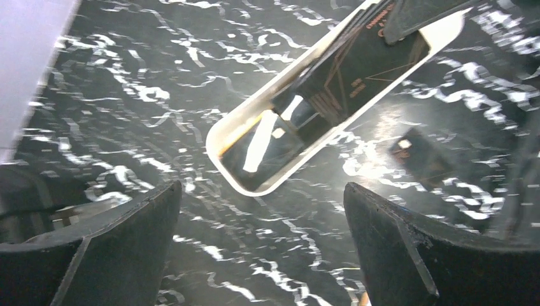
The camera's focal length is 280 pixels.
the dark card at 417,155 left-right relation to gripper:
right
